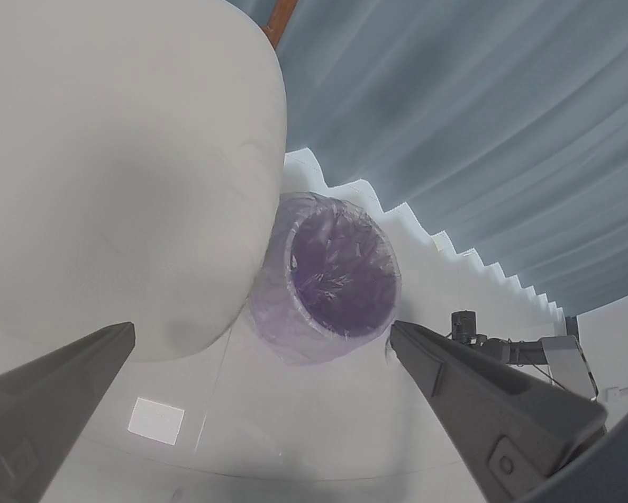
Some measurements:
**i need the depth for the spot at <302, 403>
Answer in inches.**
23.2 inches

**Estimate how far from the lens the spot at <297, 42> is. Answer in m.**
0.429 meters

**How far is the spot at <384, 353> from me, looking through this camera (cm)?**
76.1 centimeters

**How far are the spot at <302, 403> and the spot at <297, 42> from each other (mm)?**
747 millimeters

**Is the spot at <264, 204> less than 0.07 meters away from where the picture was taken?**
no

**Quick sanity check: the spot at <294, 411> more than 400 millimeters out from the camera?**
yes

